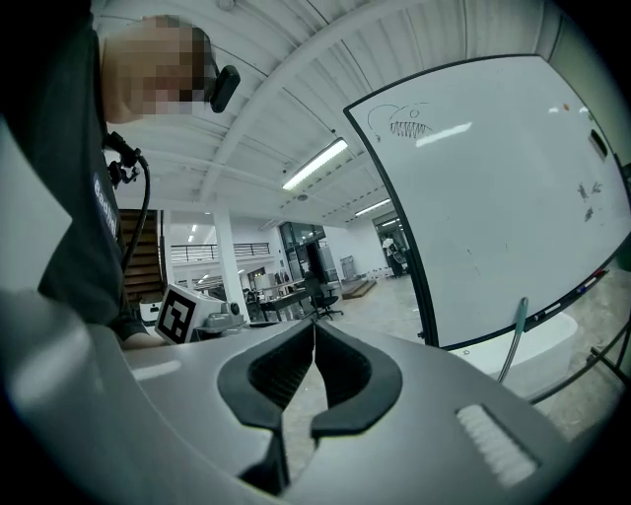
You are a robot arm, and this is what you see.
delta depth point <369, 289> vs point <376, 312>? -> 171 cm
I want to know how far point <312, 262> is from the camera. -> 448 cm
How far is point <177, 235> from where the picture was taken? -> 350 cm
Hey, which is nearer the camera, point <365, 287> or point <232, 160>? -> point <232, 160>
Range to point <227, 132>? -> 133 cm
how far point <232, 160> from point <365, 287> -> 453 cm
